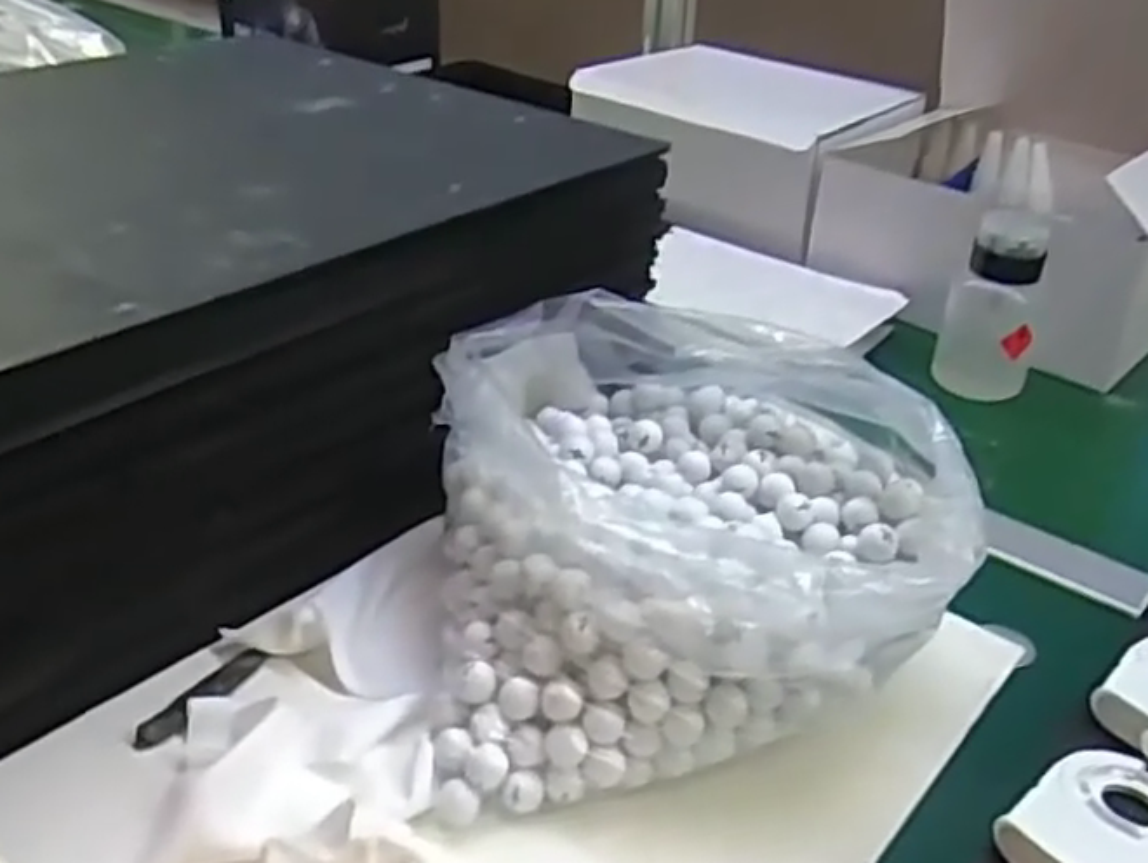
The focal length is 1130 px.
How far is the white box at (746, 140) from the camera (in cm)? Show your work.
Opposite edges: (569, 80), (923, 106)
Actual size ≈ 32.0 cm
Size in pixels = √((923 - 569)² + (106 - 80)²) = 355 px
Depth = focal length × actual size / size in pixels = 1130 × 32.0 / 355 = 101.9 cm
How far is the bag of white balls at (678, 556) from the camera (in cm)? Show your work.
Opposite edges: (444, 542), (987, 542)
Actual size ≈ 24.5 cm
Size in pixels = 987 - 444 = 543 px
Depth = focal length × actual size / size in pixels = 1130 × 24.5 / 543 = 51.0 cm
